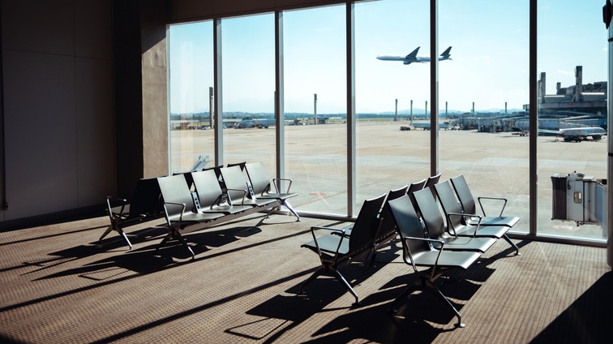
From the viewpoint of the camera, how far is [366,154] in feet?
29.1

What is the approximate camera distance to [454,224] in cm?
575

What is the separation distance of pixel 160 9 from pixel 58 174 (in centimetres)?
348

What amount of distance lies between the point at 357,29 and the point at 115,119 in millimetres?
4700

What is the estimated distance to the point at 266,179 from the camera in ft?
28.3

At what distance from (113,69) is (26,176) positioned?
2.54m

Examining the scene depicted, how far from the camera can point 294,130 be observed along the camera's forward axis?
374 inches

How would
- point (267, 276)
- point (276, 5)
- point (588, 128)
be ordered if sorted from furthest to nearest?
point (276, 5) → point (588, 128) → point (267, 276)

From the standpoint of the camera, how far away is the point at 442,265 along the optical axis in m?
4.36

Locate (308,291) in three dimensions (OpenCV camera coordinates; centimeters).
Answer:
(2, 111, 518)

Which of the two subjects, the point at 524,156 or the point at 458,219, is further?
the point at 524,156

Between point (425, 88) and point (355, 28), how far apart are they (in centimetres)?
150

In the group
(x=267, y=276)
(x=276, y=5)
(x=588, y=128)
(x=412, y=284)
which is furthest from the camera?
(x=276, y=5)

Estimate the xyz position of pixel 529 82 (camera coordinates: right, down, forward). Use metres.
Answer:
(3.02, -1.21, 7.54)

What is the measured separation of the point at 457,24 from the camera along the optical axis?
806 centimetres

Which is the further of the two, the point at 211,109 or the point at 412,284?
the point at 211,109

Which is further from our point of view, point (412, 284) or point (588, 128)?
point (588, 128)

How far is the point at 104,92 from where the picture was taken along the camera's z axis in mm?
10050

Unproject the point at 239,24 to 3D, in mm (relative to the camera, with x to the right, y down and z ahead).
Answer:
(-1184, -2605, 9879)

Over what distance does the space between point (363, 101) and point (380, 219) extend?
4070 mm

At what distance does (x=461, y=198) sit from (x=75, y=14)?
284 inches

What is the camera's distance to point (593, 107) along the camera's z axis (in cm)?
728

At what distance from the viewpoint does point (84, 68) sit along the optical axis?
9691mm
